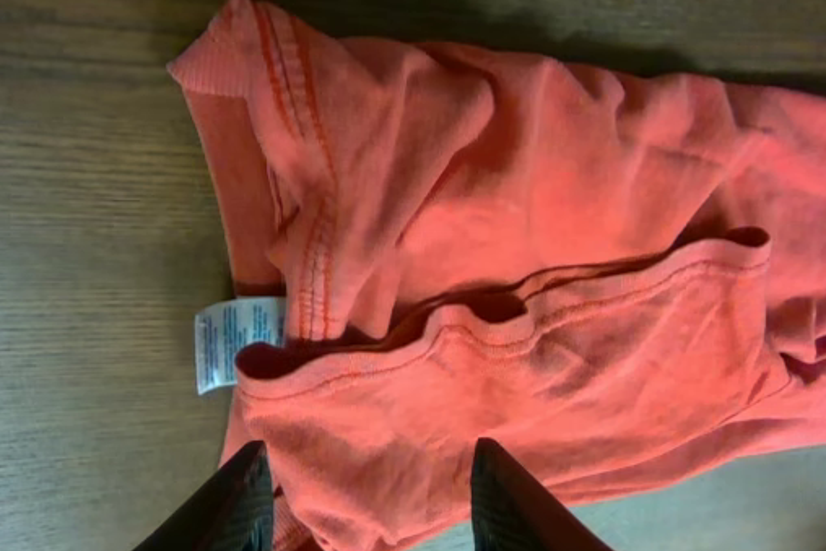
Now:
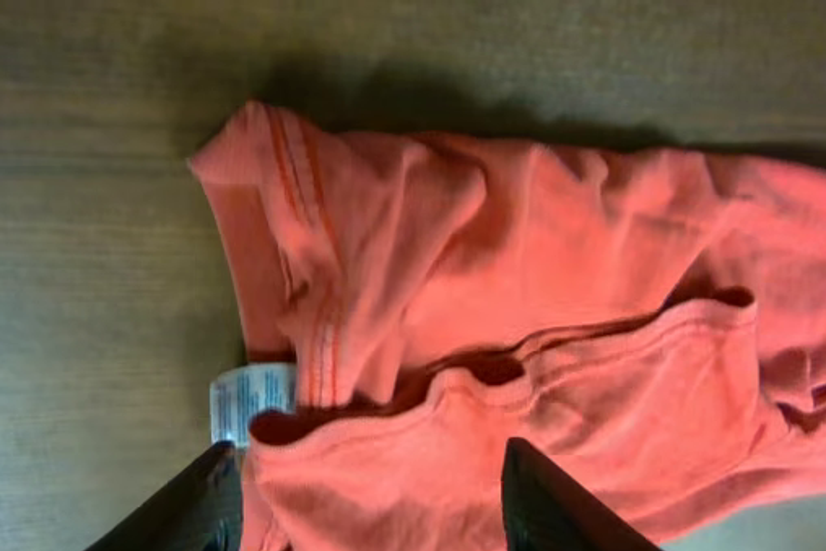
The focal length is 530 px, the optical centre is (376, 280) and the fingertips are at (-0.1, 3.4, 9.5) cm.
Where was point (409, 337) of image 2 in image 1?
[407, 265]
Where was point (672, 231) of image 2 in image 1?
[687, 165]
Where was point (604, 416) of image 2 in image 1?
[604, 360]
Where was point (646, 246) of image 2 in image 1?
[659, 179]
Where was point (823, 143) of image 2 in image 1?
out of view
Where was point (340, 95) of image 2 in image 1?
out of view
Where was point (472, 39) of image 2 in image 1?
out of view
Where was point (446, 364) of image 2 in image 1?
[444, 300]
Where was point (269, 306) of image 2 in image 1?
[257, 234]
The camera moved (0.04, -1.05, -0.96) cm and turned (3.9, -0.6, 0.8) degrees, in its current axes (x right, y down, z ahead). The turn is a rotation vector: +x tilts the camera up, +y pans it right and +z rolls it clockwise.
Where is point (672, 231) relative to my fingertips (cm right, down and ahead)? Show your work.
In image 1: (687, 165)
Lens distortion: small
With the camera's turn undone = (687, 165) rotated by (-3.9, 0.6, -0.8) degrees = (689, 197)
Parallax in y = 197 - 231 = -34 px
Pixels from centre = 197 - 280 = -83 px
Depth = (focal length · move down - pixels from centre · move ahead) / parallax = (530 · (-1.05) - (-83) · (-0.96)) / (-34) = (-556.5 - 79.68) / (-34) = -636.18 / (-34) = 18.7 cm
Right of the camera = (x - centre x) · depth / focal length = (672 - 376) · 18.7 / 530 = 10.4 cm
Down from the camera = (y - centre y) · depth / focal length = (231 - 280) · 18.7 / 530 = -1.7 cm
From the fingertips = (right, down, depth) - fingertips = (10.4, -1.7, 18.7) - (-0.1, 3.4, 9.5) = (10.5, -5.1, 9.2) cm
Would the fingertips close on that exact spot? no
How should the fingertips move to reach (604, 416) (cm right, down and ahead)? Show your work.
In image 1: (604, 360)
Lens distortion: small, but the parallax is too slight for a reliable depth
Depth by eye ≈ 20.0 cm
Right of the camera = (x - centre x) · depth / focal length = (604 - 376) · 20.0 / 530 = 8.6 cm
Down from the camera = (y - centre y) · depth / focal length = (416 - 280) · 20.0 / 530 = 5.1 cm
From the fingertips = (right, down, depth) - fingertips = (8.6, 5.1, 20.0) - (-0.1, 3.4, 9.5) = (8.7, 1.7, 10.5) cm
Would the fingertips close on that exact spot? no
